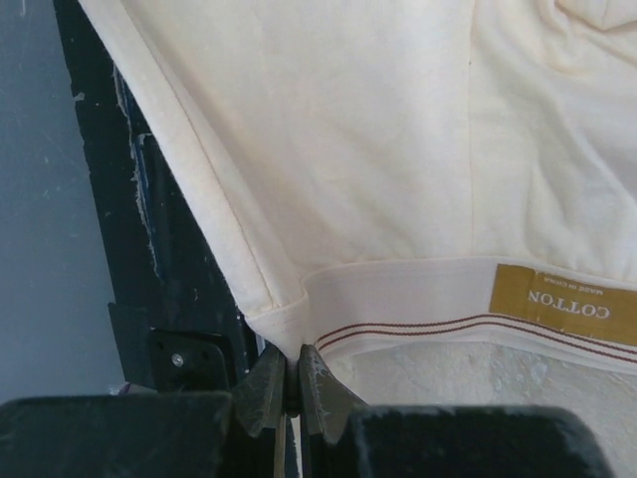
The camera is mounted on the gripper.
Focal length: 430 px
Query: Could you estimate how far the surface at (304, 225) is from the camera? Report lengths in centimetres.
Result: The surface at (304, 225) sits about 20.0 cm away.
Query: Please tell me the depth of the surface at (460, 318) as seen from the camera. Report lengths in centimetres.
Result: Somewhere near 19.7 cm.
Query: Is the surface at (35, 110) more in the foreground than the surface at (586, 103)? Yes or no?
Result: no
